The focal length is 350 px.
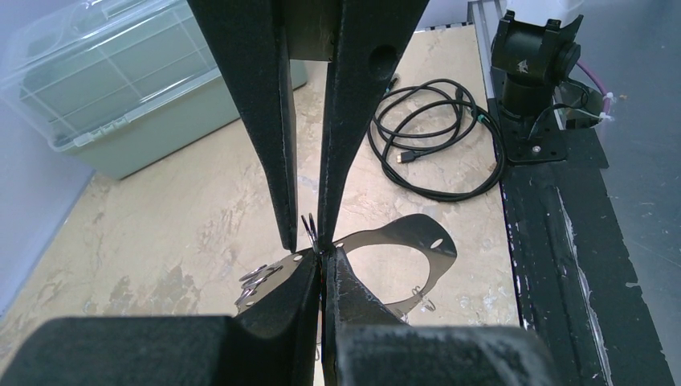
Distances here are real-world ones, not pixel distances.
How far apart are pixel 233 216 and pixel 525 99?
43.5 cm

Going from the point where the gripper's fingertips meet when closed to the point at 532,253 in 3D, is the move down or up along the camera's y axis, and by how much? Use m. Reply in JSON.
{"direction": "down", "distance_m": 0.040}

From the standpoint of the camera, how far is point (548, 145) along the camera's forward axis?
445 millimetres

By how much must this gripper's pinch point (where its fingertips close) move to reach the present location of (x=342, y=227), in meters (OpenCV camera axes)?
(0.004, 0.018, 0.311)

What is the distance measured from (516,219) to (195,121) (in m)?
0.517

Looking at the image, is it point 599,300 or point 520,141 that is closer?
point 599,300

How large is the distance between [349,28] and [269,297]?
71 mm

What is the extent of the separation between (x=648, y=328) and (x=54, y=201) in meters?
0.863

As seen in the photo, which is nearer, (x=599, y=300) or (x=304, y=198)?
(x=599, y=300)

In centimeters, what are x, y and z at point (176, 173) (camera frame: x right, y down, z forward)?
(-29.4, -3.9, 59.5)

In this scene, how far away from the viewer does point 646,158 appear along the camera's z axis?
40.8cm

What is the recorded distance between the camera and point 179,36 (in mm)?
490

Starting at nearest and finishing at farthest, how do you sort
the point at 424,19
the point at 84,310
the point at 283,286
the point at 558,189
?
1. the point at 283,286
2. the point at 558,189
3. the point at 84,310
4. the point at 424,19

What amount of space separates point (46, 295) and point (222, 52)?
0.626 meters

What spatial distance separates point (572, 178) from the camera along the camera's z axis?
1.364 feet

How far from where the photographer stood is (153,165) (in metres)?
0.619

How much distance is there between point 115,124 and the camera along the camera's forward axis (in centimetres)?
51.9

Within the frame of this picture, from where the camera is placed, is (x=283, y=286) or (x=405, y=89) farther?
(x=405, y=89)

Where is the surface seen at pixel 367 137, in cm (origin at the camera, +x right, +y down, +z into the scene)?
(3.2, -8.8, 51.8)

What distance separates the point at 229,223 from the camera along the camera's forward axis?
50.8 cm

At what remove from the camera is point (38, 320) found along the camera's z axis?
19.29 inches

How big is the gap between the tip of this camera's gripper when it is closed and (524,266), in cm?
31.3

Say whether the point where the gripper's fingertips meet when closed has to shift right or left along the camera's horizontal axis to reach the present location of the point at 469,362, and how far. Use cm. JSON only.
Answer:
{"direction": "right", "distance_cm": 1.9}

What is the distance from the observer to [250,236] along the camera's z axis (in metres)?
0.486

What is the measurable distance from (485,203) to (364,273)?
175 mm

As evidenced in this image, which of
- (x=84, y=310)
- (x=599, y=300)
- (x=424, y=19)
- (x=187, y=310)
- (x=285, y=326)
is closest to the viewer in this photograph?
(x=285, y=326)

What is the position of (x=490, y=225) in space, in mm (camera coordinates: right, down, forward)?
(174, 36, 415)
